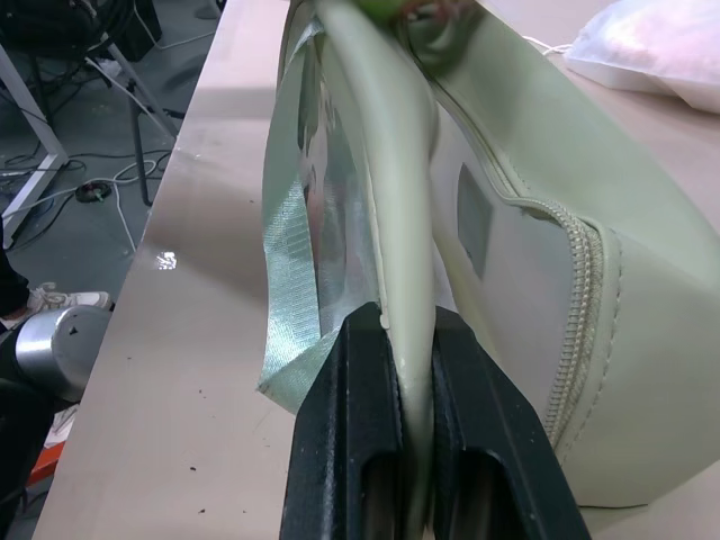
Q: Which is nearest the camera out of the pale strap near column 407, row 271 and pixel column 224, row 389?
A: The pale strap near column 407, row 271
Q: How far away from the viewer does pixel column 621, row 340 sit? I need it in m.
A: 0.078m
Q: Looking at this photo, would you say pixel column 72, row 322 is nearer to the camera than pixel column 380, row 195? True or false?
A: False
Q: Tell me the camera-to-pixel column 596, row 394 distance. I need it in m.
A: 0.080m
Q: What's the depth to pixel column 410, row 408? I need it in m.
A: 0.067m
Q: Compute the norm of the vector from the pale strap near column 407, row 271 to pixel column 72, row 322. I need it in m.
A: 0.382m
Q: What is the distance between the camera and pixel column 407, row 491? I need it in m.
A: 0.065m
